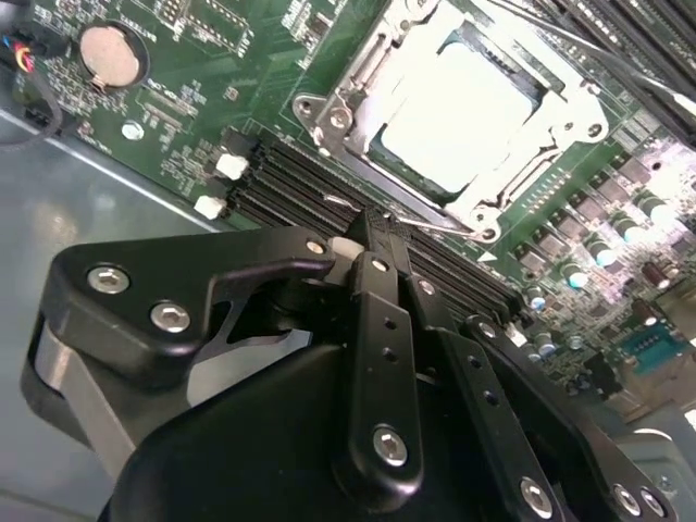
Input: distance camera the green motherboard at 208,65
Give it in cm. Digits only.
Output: 15
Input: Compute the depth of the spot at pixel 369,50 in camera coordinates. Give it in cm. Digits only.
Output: 15
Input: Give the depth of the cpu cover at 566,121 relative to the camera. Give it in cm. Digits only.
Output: 15
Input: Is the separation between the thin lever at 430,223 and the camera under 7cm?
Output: No
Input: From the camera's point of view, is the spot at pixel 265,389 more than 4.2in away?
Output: No
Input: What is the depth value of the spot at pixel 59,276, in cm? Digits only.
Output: 7
